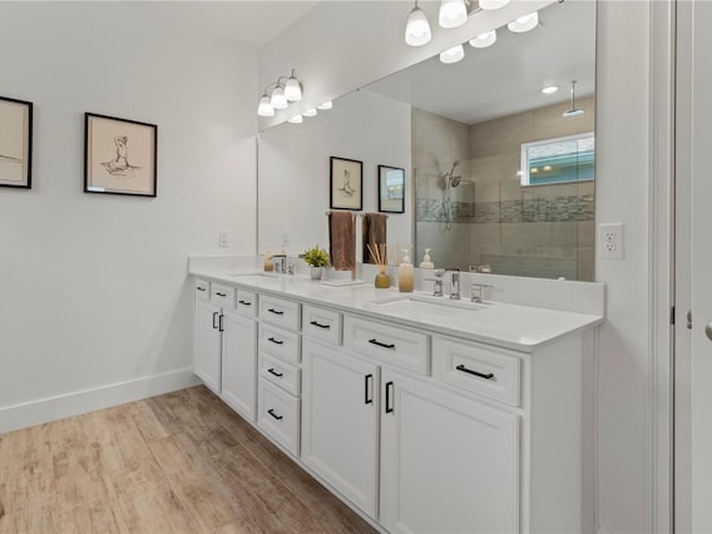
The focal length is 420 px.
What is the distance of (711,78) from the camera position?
1135mm

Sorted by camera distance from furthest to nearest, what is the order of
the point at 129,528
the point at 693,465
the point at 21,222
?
the point at 21,222 → the point at 129,528 → the point at 693,465

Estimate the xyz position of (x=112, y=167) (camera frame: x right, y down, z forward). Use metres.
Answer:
(-1.58, -0.64, 2.70)

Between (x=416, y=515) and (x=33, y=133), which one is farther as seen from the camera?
(x=33, y=133)

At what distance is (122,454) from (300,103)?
2416 mm

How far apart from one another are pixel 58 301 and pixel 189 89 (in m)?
1.70

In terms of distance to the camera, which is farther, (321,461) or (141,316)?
(141,316)

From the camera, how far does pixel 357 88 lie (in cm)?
247

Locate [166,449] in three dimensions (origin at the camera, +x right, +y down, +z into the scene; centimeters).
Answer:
(-100, 96, 221)

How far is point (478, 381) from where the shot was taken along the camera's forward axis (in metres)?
1.19

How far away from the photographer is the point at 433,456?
51.5 inches

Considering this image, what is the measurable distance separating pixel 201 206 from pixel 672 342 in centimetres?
289

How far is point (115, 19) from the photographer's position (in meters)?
2.72

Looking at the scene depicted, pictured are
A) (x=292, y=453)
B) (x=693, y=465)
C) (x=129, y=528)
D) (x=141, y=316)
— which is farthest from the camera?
(x=141, y=316)

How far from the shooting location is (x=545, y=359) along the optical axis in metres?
1.15

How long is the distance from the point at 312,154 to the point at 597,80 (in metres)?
1.79

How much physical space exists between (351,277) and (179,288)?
1.36 meters

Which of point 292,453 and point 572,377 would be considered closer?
point 572,377

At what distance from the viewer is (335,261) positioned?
2548 millimetres

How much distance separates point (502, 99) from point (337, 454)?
1.59m

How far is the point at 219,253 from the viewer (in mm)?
3231

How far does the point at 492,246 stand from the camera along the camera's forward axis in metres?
1.78

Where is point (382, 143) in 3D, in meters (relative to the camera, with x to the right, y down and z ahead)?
(0.15, -0.68, 2.32)
